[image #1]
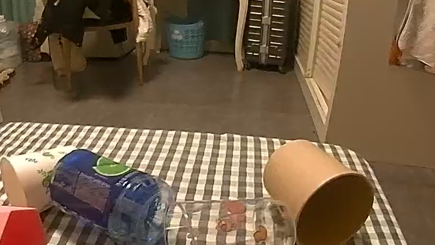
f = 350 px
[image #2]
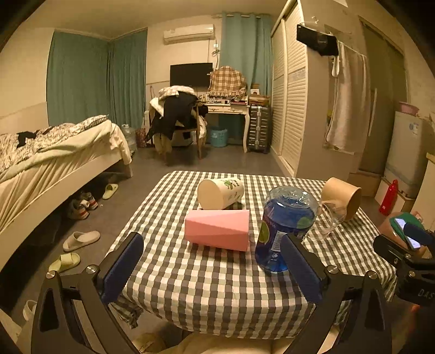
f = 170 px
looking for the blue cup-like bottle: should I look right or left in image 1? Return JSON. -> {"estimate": "left"}
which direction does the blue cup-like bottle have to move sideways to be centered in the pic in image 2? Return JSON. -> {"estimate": "left"}
